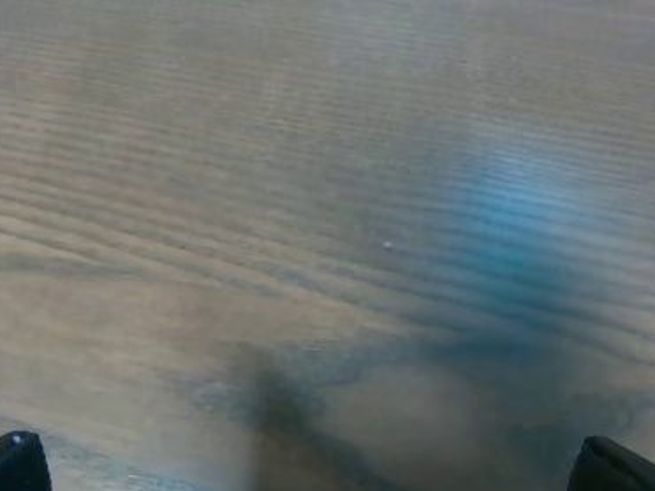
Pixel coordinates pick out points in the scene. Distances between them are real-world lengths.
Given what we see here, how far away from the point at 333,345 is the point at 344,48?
0.14 meters

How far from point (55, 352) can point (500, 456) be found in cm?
16.1

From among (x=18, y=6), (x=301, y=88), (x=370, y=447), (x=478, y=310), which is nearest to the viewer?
(x=370, y=447)

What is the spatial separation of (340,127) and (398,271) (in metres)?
0.07

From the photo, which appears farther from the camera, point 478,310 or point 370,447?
point 478,310

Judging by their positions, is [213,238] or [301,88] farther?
[301,88]

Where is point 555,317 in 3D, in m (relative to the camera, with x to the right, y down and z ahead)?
(0.082, 0.026, 0.208)

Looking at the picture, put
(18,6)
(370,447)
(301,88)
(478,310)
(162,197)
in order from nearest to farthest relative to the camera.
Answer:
1. (370,447)
2. (478,310)
3. (162,197)
4. (301,88)
5. (18,6)

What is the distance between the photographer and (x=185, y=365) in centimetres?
20.3

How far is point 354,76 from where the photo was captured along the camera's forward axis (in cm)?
26.2

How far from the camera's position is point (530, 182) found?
0.769 ft

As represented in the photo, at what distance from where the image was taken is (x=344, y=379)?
20.0cm

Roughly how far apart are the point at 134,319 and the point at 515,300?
141 millimetres

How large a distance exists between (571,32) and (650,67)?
3.8 centimetres

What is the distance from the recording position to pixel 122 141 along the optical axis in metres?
0.25

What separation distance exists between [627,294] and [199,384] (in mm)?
158

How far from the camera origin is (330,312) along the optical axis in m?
0.21

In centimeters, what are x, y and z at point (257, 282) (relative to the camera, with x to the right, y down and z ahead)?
(-2.7, 1.4, 21.7)

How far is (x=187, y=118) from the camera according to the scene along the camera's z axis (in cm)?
25.4

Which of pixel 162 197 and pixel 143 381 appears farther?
pixel 162 197

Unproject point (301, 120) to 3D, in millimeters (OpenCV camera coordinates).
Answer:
(-12, -54, 251)

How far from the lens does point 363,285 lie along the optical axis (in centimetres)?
21.5

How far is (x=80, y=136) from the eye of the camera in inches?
9.87
